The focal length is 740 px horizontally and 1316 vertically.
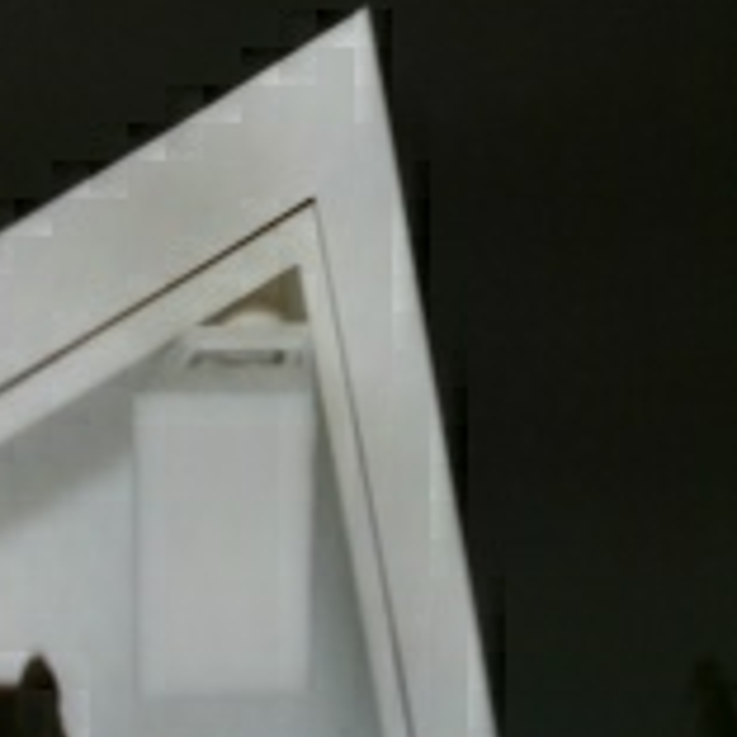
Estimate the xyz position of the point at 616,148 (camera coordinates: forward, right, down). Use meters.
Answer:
(0.217, 0.070, -0.035)

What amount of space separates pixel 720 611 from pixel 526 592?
0.057 metres

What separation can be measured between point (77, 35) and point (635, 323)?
165mm

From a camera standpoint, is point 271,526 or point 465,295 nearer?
point 271,526

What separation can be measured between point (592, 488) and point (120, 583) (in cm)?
14.0

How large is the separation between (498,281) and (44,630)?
0.145 metres

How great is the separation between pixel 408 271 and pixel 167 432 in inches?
3.09

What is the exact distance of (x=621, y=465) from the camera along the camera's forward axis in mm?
224

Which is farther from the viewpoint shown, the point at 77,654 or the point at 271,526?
the point at 77,654

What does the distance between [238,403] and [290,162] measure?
65 millimetres

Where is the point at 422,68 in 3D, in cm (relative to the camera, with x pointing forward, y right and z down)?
(21.1, 1.5, -4.8)

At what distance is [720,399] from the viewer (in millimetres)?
225

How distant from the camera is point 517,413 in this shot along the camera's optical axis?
22.1 centimetres

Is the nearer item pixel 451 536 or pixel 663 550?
pixel 451 536

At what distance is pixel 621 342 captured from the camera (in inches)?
8.72

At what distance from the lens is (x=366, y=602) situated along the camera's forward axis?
19.6 centimetres

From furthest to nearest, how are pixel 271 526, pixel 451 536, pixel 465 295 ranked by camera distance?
pixel 465 295, pixel 451 536, pixel 271 526

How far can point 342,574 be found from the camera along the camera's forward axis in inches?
8.67

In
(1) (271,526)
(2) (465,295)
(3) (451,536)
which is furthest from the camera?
(2) (465,295)

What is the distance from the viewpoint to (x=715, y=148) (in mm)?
219

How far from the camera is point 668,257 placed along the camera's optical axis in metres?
0.220

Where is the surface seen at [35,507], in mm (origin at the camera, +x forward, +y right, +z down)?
(213, -97, 23)

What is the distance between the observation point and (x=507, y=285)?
218 millimetres
